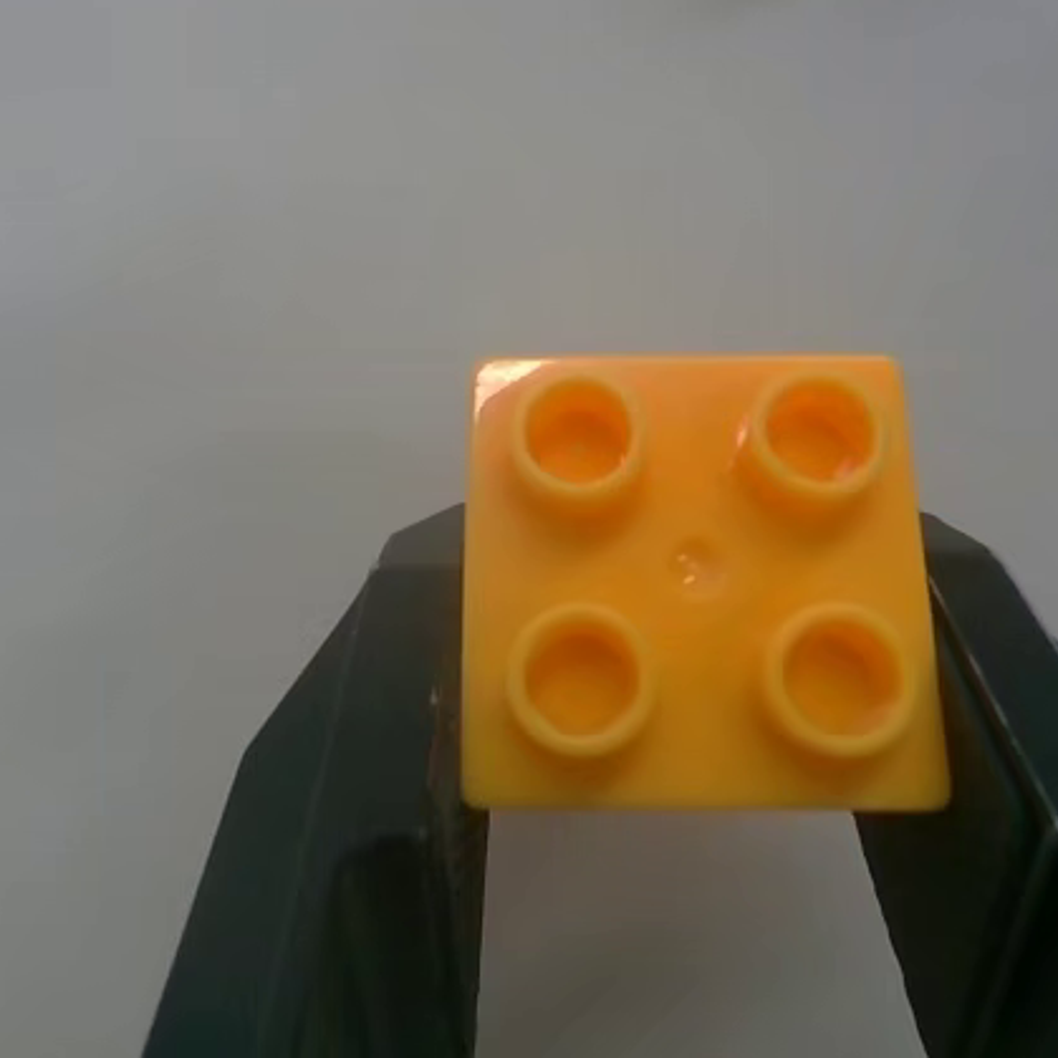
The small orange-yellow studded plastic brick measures 0.033 m across.
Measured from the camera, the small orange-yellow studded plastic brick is 0.071 m away.
